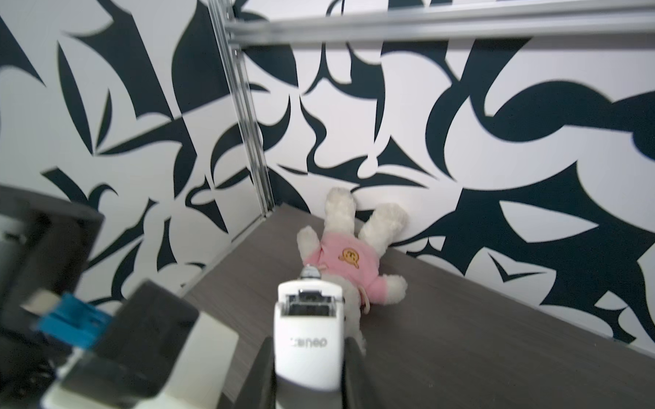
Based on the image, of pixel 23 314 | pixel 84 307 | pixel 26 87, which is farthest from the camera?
pixel 26 87

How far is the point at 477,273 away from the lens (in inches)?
19.51

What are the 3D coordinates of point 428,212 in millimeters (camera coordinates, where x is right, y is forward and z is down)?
(194, 489, 15)

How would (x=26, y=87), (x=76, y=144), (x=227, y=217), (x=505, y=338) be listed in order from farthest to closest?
(x=227, y=217), (x=505, y=338), (x=76, y=144), (x=26, y=87)

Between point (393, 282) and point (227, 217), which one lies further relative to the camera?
point (227, 217)

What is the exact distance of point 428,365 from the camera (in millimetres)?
389

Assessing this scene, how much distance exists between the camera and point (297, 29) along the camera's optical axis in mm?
416

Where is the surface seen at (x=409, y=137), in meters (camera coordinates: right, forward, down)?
(0.141, 0.436, -0.109)

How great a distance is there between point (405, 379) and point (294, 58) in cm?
54.6

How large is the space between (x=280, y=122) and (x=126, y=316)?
0.533 metres

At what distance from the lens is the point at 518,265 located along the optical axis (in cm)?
44.8

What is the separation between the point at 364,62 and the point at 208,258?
1.785ft

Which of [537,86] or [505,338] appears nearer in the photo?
[537,86]

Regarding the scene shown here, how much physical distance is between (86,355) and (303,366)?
7.2cm

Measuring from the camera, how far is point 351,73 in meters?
0.431

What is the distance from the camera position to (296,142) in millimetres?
575

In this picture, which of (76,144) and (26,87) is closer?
(26,87)

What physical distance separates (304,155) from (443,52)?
1.065 ft

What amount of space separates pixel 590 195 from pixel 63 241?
54.5cm

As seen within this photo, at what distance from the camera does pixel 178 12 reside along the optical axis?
0.425 m

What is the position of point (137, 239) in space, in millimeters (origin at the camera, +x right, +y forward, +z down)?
(-371, 458, 62)

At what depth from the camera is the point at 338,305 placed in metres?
0.077

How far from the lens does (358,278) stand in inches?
16.47
